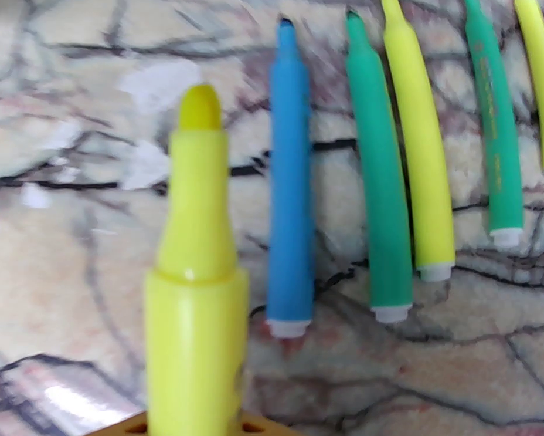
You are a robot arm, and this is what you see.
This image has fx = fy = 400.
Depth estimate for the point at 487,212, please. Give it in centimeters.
Around 13.9 cm
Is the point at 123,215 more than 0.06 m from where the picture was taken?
Yes
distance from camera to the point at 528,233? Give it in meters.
Around 0.137 m
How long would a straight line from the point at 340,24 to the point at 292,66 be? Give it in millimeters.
Around 40 mm
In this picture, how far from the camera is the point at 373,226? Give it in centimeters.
Around 13.1 cm
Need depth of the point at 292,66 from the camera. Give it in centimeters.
Around 13.8 cm
